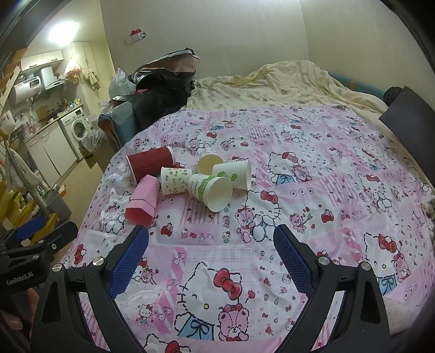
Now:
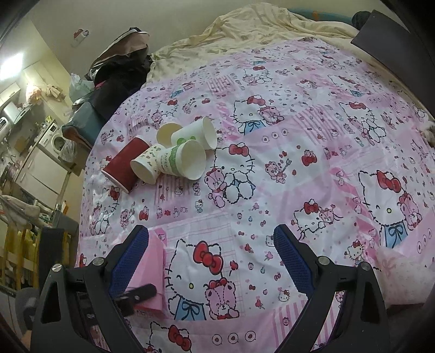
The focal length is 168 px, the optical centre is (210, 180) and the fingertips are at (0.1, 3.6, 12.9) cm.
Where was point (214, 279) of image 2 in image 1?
[231, 303]
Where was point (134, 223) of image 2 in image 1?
[153, 234]
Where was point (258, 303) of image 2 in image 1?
[268, 330]
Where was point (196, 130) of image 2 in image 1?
[239, 170]
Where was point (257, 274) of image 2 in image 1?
[271, 304]
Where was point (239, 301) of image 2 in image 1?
[251, 326]
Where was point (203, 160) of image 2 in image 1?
[229, 197]
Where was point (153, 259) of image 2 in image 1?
[168, 274]
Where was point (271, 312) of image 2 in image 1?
[277, 339]
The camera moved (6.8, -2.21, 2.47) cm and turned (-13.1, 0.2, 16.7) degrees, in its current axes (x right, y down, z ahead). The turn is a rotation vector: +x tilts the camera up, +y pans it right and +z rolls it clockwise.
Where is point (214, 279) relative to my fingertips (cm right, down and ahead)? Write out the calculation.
Same point in image 1: (231, 303)
Lens distortion: too large to triangulate
Depth ≈ 20.8 cm
Right of the camera ≈ 0.6 cm
Down from the camera ≈ 14.0 cm
Offset = (right, down, depth) - fingertips = (0.6, 14.0, 20.8) - (0.1, 3.6, 12.9) = (0.5, 10.4, 7.9) cm
Between the fingers? no
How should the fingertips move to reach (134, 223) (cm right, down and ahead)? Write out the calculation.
Same point in image 1: (153, 234)
Lens distortion: too large to triangulate
Depth ≈ 32.2 cm
Right of the camera ≈ -16.3 cm
Down from the camera ≈ 9.1 cm
Offset = (right, down, depth) - fingertips = (-16.3, 9.1, 32.2) - (0.1, 3.6, 12.9) = (-16.4, 5.5, 19.3) cm
Between the fingers? no
